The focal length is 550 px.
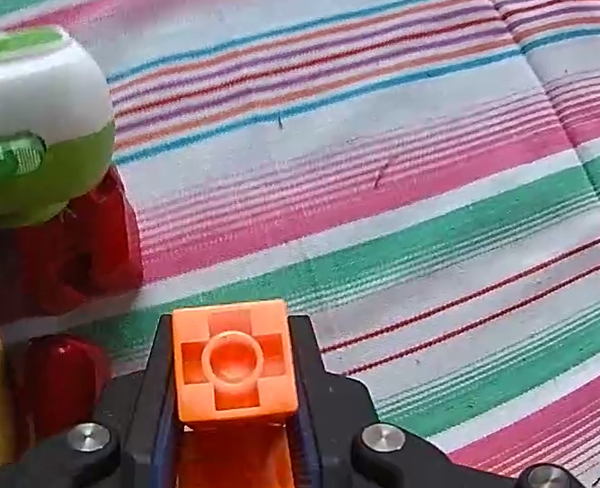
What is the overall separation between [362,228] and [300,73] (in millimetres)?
58

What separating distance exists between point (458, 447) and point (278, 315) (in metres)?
0.080

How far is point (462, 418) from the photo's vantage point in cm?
14.9

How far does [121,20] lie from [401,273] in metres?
0.135

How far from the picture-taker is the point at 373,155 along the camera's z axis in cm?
17.3

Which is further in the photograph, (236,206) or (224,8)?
(224,8)

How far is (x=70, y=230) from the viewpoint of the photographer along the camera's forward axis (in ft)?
0.445

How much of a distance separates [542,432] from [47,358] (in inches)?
5.52

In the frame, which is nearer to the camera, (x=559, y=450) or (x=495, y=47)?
(x=559, y=450)

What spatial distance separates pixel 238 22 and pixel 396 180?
8.1 centimetres

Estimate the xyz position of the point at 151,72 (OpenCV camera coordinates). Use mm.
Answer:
(-51, -59, 179)

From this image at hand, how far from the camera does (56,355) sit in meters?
0.127

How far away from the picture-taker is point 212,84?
7.03 inches

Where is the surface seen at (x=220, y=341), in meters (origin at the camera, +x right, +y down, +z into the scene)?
(-0.014, 0.018, 0.100)

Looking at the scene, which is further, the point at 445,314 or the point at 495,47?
the point at 495,47

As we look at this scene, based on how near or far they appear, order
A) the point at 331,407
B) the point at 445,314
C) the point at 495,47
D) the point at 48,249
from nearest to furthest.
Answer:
the point at 331,407, the point at 48,249, the point at 445,314, the point at 495,47

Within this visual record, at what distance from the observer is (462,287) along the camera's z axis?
0.161 metres

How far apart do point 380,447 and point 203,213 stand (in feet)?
0.336

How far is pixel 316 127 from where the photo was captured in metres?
0.175

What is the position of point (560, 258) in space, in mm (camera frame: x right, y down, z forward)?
(85, 6, 165)

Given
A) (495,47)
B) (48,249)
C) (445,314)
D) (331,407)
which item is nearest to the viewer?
(331,407)

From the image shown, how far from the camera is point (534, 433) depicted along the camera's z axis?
0.148m

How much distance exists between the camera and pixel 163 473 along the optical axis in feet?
0.261
